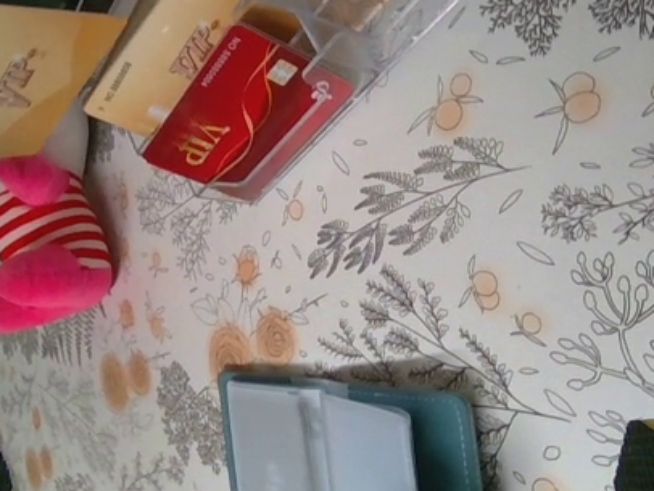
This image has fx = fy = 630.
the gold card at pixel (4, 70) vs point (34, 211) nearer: gold card at pixel (4, 70)
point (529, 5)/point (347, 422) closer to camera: point (529, 5)
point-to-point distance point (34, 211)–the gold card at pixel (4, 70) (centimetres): 20.2
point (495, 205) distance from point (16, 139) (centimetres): 18.0
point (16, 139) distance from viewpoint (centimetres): 23.6
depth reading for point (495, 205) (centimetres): 21.3
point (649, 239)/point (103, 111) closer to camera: point (649, 239)
